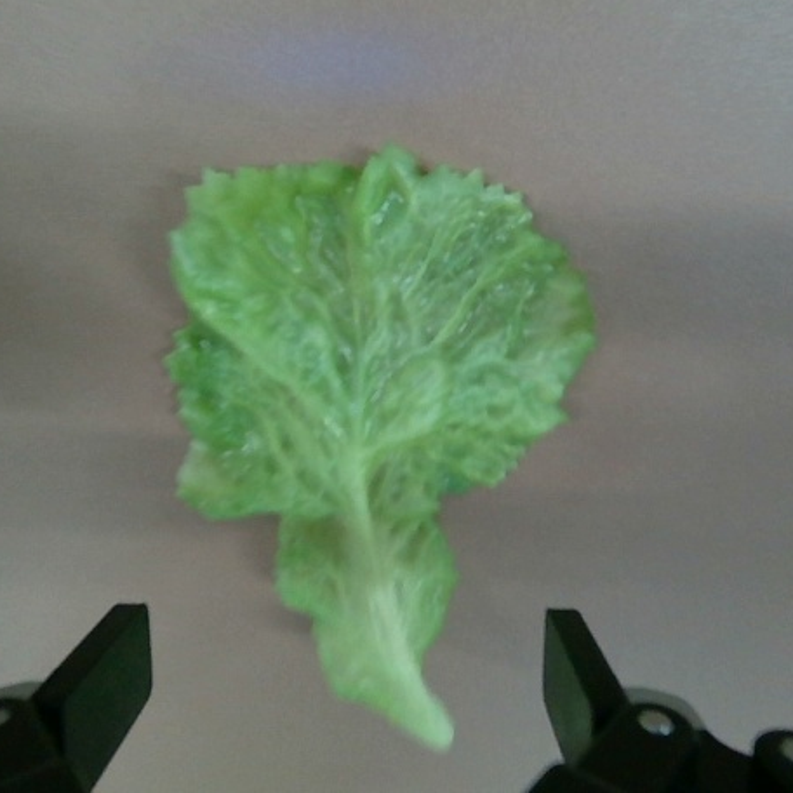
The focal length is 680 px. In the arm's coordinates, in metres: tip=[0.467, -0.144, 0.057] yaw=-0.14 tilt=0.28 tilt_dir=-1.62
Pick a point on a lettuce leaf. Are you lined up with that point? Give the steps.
Lettuce leaf: at (378, 411)
Where the gripper would land: (355, 554)
Gap right in the image ≈ 0.007 m
Gap up in the image ≈ 0.041 m
Image right, in the arm's axes = (cos(yaw), sin(yaw)) = (cos(-0.14), sin(-0.14)) = (0.990, -0.140)
Image up, in the arm's axes = (-sin(yaw), cos(yaw)) = (0.140, 0.990)
Move = gap right * image right + gap up * image up = 0.007 * (0.990, -0.140) + 0.041 * (0.140, 0.990) = (0.013, 0.040) m
Goal = tip + move = (0.467, -0.144) + (0.013, 0.040) = (0.480, -0.104) m
Distance to move = sqrt(0.013^2 + 0.040^2) = 0.042 m
Lined up (within 0.02 m)? 0.042 >= 0.02, so no
